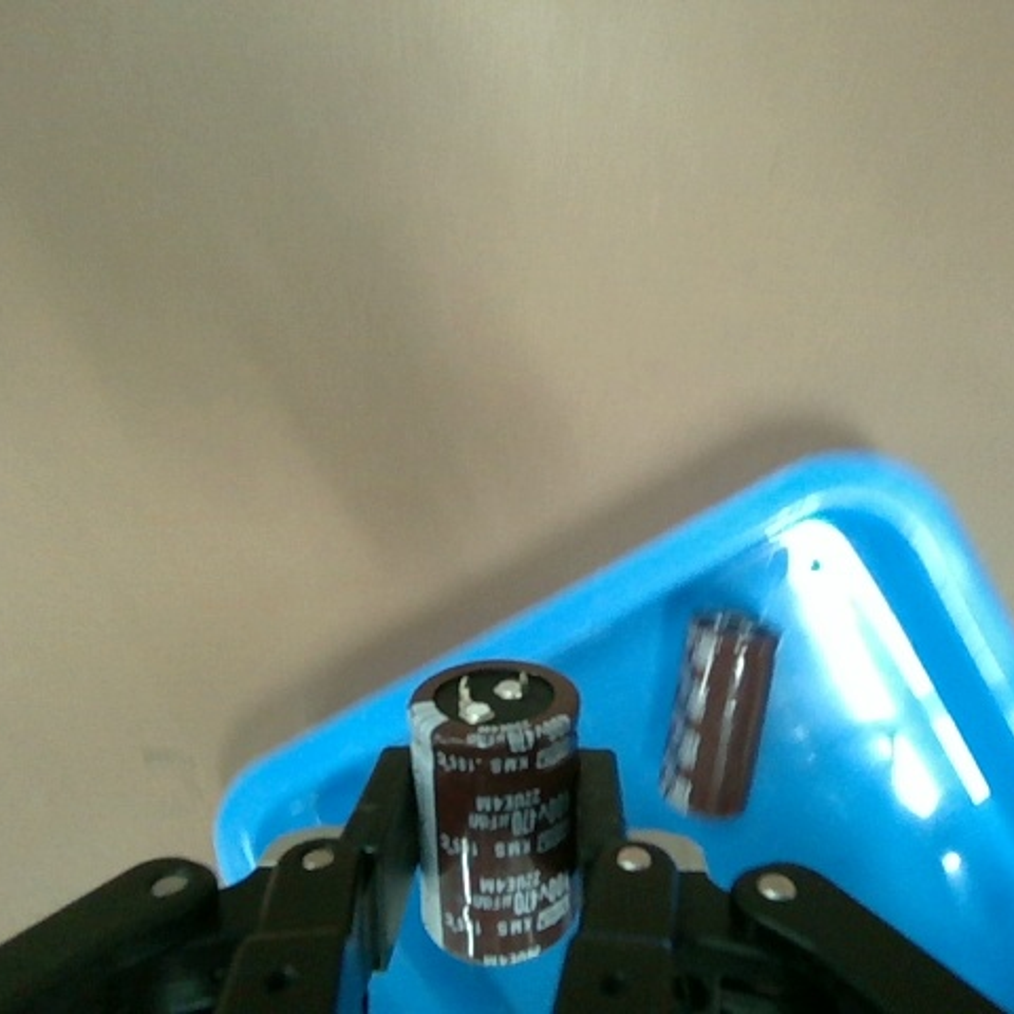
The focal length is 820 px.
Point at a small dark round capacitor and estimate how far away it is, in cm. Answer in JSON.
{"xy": [495, 723], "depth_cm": 13.5}
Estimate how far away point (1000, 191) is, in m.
0.248
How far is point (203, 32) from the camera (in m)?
0.259
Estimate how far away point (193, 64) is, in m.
0.261
